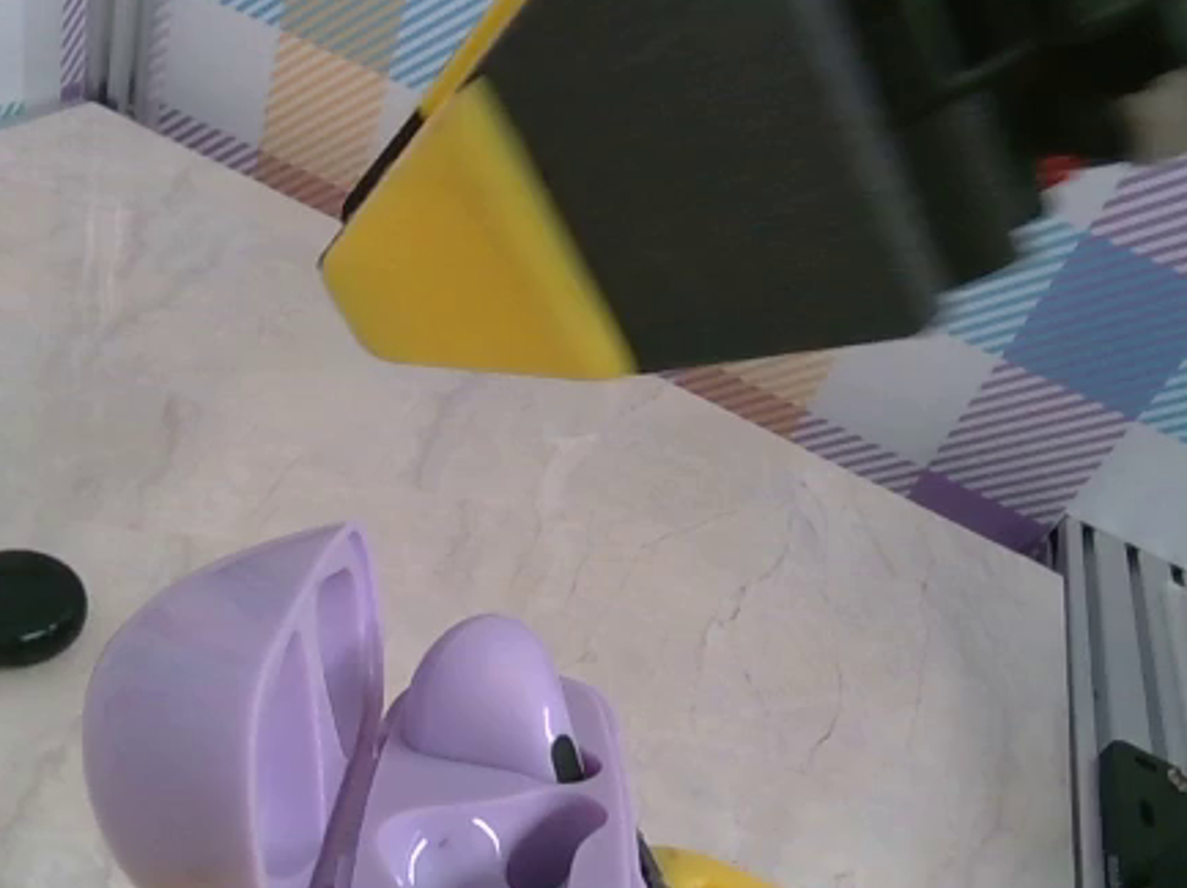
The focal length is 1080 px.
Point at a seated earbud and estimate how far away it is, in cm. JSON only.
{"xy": [483, 700], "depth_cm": 8.2}
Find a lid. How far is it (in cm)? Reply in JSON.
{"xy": [234, 700], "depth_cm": 6.2}
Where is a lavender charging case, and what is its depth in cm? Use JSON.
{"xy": [275, 812], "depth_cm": 6.6}
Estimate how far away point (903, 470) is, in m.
0.723
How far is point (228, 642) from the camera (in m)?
0.067
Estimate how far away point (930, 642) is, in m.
0.549
